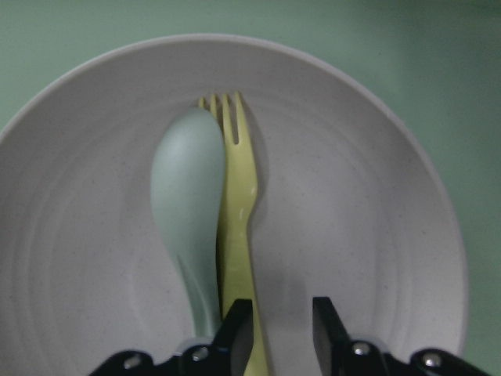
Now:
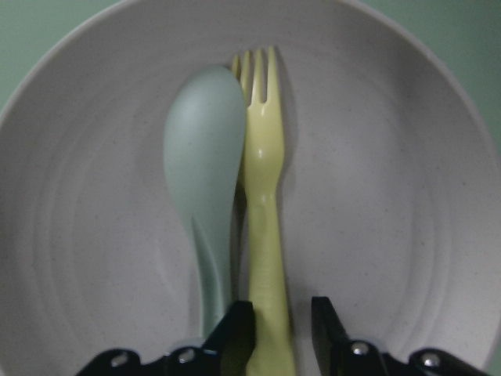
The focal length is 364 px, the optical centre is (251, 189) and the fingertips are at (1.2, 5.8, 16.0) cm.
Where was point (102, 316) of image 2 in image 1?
[78, 348]
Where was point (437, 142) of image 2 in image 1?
[400, 189]
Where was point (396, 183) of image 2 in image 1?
[362, 227]
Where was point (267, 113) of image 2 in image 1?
[239, 155]
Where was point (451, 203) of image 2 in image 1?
[412, 250]
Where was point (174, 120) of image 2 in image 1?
[161, 160]
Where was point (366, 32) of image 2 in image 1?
[330, 88]
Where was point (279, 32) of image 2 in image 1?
[251, 84]
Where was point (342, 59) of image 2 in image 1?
[311, 111]
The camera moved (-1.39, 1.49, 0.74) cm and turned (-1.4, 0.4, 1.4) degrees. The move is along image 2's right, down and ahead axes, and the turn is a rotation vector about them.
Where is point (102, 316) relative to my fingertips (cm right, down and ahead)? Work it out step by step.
In image 1: (78, 348)
Lens distortion: small
Corrected for the turn = (78, 348) rotated by (1.4, -0.4, -1.4) degrees = (81, 342)
Parallax in y = 342 - 316 = 26 px
Pixels from centre = 342 - 189 = 153 px
Depth = (focal length · move down - pixels from centre · move ahead) / parallax = (364 · 1.49 - 153 · 0.74) / 26 = (542.36 - 113.22) / 26 = 429.14 / 26 = 16.5 cm
Right of the camera = (x - centre x) · depth / focal length = (102 - 251) · 16.5 / 364 = -6.8 cm
Down from the camera = (y - centre y) · depth / focal length = (316 - 189) · 16.5 / 364 = 5.8 cm
From the fingertips = (right, down, depth) - fingertips = (-6.8, 5.8, 16.5) - (1.2, 5.8, 16.0) = (-8.0, 0.0, 0.5) cm
Between the fingers? no
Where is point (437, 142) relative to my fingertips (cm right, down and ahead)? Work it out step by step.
In image 1: (400, 189)
Lens distortion: small
Corrected for the turn = (400, 189) rotated by (1.4, -0.4, -1.4) degrees = (397, 177)
Parallax in x = 397 - 437 = -40 px
Pixels from centre = 397 - 251 = 146 px
Depth = (focal length · move right - pixels from centre · move ahead) / parallax = (364 · (-1.39) - 146 · 0.74) / (-40) = (-505.96 - 108.04) / (-40) = -614 / (-40) = 15.3 cm
Right of the camera = (x - centre x) · depth / focal length = (437 - 251) · 15.3 / 364 = 7.8 cm
Down from the camera = (y - centre y) · depth / focal length = (142 - 189) · 15.3 / 364 = -2.0 cm
From the fingertips = (right, down, depth) - fingertips = (7.8, -2.0, 15.3) - (1.2, 5.8, 16.0) = (6.6, -7.8, -0.7) cm
Between the fingers? no
